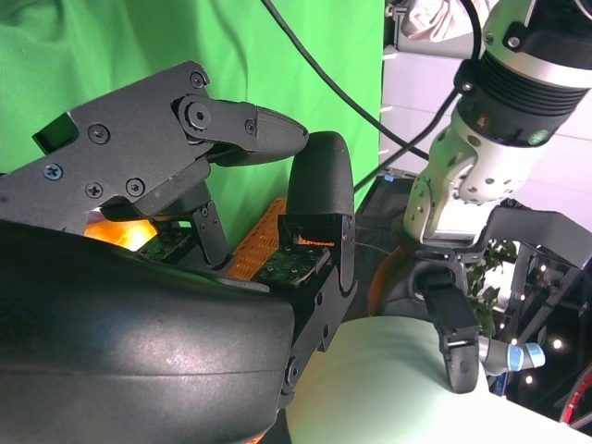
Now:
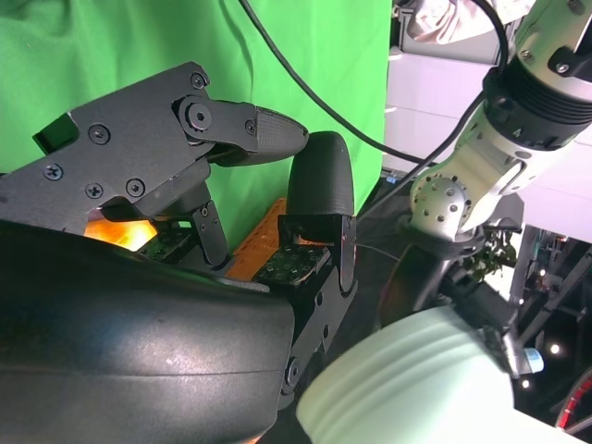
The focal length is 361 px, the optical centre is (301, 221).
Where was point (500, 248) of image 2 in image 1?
[500, 244]
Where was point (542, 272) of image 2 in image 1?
[543, 267]
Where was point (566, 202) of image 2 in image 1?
[564, 196]
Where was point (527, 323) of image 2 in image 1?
[529, 318]
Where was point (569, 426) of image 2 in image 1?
[573, 421]
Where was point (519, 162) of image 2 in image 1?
moved
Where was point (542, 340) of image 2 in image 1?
[544, 335]
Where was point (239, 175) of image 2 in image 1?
[238, 174]
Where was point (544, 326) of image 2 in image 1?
[546, 321]
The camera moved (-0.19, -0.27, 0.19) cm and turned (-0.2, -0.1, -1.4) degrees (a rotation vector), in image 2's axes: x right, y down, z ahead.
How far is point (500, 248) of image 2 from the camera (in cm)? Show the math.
In image 1: (500, 244)
Lens distortion: small
Without the rotation = (500, 244) rotated by (0.2, 0.1, 1.4) degrees = (500, 248)
Shift in x = 500 − 500 = 0 px, too small to triangulate
Depth ≈ 434.7 cm
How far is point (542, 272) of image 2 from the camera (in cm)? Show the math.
In image 1: (543, 267)
Lens distortion: small
Without the rotation = (543, 267) rotated by (0.2, 0.1, 1.4) degrees = (543, 272)
Shift in x = 543 − 542 = 1 px, too small to triangulate
Depth ≈ 477.6 cm
